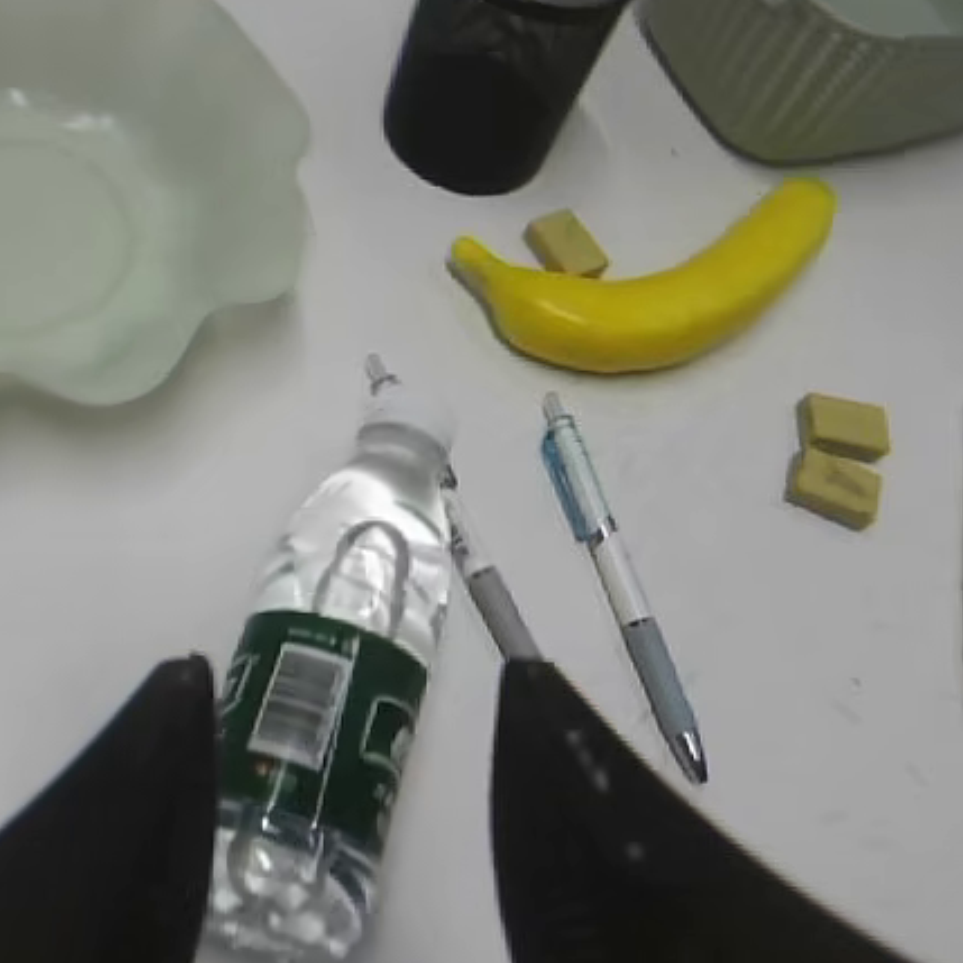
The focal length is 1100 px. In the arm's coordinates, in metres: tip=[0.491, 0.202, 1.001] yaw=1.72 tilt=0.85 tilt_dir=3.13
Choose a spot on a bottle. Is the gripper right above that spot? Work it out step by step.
Bottle: pixel (337, 649)
Where the gripper would land: (193, 903)
Gap right in the image ≈ 0.033 m
Gap up in the image ≈ 0.062 m
Image right, in the arm's axes = (cos(yaw), sin(yaw)) = (cos(1.72), sin(1.72)) = (-0.149, 0.989)
Image up, in the arm's axes = (-sin(yaw), cos(yaw)) = (-0.989, -0.149)
Move = gap right × image right + gap up × image up = 0.033 × (-0.149, 0.989) + 0.062 × (-0.989, -0.149) = (-0.066, 0.023) m
Goal = tip + move = (0.491, 0.202) + (-0.066, 0.023) = (0.425, 0.225) m
Distance to move = √((-0.066)² + 0.023²) = 0.070 m
Lined up (within 0.02 m)? 0.070 ≥ 0.02, so no
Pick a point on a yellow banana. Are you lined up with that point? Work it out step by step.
Yellow banana: pixel (647, 324)
Where the gripper would land: (193, 903)
Gap right in the image ≈ 0.156 m
Gap up in the image ≈ 0.203 m
Image right, in the arm's axes = (cos(yaw), sin(yaw)) = (cos(1.72), sin(1.72)) = (-0.149, 0.989)
Image up, in the arm's axes = (-sin(yaw), cos(yaw)) = (-0.989, -0.149)
Move = gap right × image right + gap up × image up = 0.156 × (-0.149, 0.989) + 0.203 × (-0.989, -0.149) = (-0.224, 0.124) m
Goal = tip + move = (0.491, 0.202) + (-0.224, 0.124) = (0.267, 0.326) m
Distance to move = √((-0.224)² + 0.124²) = 0.256 m
Lined up (within 0.02 m)? 0.256 ≥ 0.02, so no
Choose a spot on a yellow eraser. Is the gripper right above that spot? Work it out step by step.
Yellow eraser: pixel (847, 427)
Where the gripper would land: (193, 903)
Gap right in the image ≈ 0.242 m
Gap up in the image ≈ 0.176 m
Image right, in the arm's axes = (cos(yaw), sin(yaw)) = (cos(1.72), sin(1.72)) = (-0.149, 0.989)
Image up, in the arm's axes = (-sin(yaw), cos(yaw)) = (-0.989, -0.149)
Move = gap right × image right + gap up × image up = 0.242 × (-0.149, 0.989) + 0.176 × (-0.989, -0.149) = (-0.210, 0.213) m
Goal = tip + move = (0.491, 0.202) + (-0.210, 0.213) = (0.281, 0.415) m
Distance to move = √((-0.210)² + 0.213²) = 0.299 m
Lined up (within 0.02 m)? 0.299 ≥ 0.02, so no
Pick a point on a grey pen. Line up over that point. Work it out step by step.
Grey pen: pixel (566, 459)
Where the gripper would land: (193, 903)
Gap right in the image ≈ 0.127 m
Gap up in the image ≈ 0.154 m
Image right, in the arm's axes = (cos(yaw), sin(yaw)) = (cos(1.72), sin(1.72)) = (-0.149, 0.989)
Image up, in the arm's axes = (-sin(yaw), cos(yaw)) = (-0.989, -0.149)
Move = gap right × image right + gap up × image up = 0.127 × (-0.149, 0.989) + 0.154 × (-0.989, -0.149) = (-0.171, 0.103) m
Goal = tip + move = (0.491, 0.202) + (-0.171, 0.103) = (0.320, 0.305) m
Distance to move = √((-0.171)² + 0.103²) = 0.200 m
Lined up before moving (within 0.02 m)? 0.200 ≥ 0.02, so no
